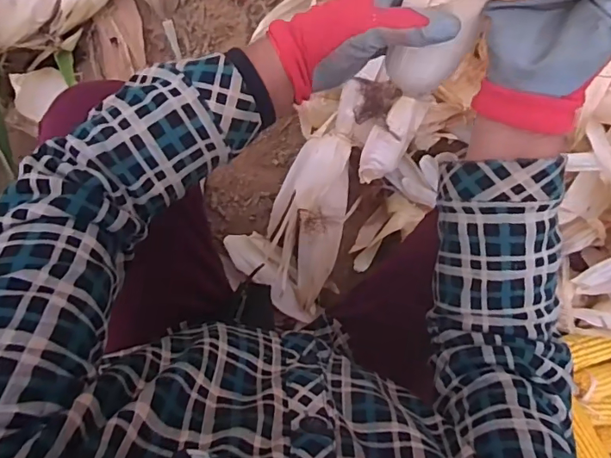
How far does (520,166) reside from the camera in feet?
1.113

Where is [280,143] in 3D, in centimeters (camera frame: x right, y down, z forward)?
(-4.2, -14.5, 81.1)

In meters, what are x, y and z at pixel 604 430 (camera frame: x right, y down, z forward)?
(0.513, 0.345, 0.823)

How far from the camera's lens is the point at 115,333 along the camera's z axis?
1.503 ft

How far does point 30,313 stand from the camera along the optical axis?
257mm

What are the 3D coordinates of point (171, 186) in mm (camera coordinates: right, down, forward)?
(-104, -33, 374)

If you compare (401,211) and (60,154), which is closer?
(60,154)

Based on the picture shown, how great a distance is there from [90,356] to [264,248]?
512mm

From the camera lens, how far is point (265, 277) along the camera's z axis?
0.813m

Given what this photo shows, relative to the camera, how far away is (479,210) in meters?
0.362

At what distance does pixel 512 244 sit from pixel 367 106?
438 mm

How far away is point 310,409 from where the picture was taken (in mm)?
318

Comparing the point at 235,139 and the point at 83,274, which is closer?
the point at 83,274

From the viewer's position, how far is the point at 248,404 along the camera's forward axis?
0.311 m

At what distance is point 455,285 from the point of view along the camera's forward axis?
39.2 cm

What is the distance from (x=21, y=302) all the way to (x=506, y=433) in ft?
1.013

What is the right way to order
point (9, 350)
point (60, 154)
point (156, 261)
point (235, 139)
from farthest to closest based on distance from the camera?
point (156, 261), point (235, 139), point (60, 154), point (9, 350)

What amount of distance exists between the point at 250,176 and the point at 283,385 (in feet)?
1.759

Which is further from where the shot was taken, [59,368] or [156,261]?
[156,261]

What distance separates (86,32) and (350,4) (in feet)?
2.034

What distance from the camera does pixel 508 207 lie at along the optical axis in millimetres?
349

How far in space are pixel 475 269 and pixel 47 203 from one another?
1.015 ft

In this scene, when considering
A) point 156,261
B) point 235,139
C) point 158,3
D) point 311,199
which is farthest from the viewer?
point 158,3
